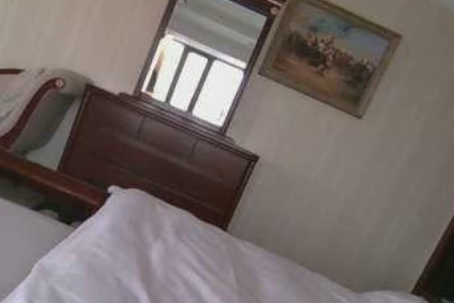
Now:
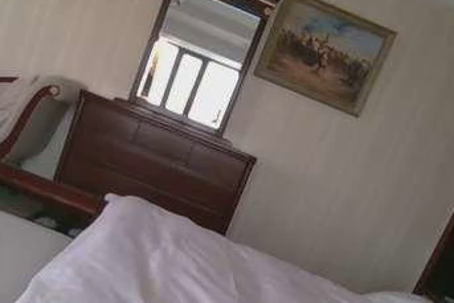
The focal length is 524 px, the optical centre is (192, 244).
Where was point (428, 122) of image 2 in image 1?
[430, 126]
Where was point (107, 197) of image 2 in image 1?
[110, 189]
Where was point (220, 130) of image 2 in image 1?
[223, 128]
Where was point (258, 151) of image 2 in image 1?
[261, 150]
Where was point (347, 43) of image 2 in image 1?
[352, 44]
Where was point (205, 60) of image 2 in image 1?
[211, 58]
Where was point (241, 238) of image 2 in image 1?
[242, 234]
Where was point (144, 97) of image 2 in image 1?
[149, 93]
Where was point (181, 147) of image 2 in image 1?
[185, 143]
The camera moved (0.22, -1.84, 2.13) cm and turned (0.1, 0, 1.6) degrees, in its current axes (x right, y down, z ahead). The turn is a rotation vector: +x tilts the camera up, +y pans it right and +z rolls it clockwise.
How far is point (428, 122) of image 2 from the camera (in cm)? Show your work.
Match in image 1: (430, 126)
Lens distortion: small
Without the rotation = (430, 126) rotated by (-0.1, 0, -1.6) degrees = (427, 120)
Parallax in y = 120 - 122 = -2 px, too small to triangulate
Estimated depth ≈ 364.5 cm
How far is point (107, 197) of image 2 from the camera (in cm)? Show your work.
Match in image 1: (110, 189)
Lens distortion: small
Without the rotation = (110, 189) rotated by (-0.1, 0, -1.6) degrees = (109, 192)
Parallax in y = 192 - 197 = -5 px, too small to triangulate
Estimated depth ≈ 191.8 cm
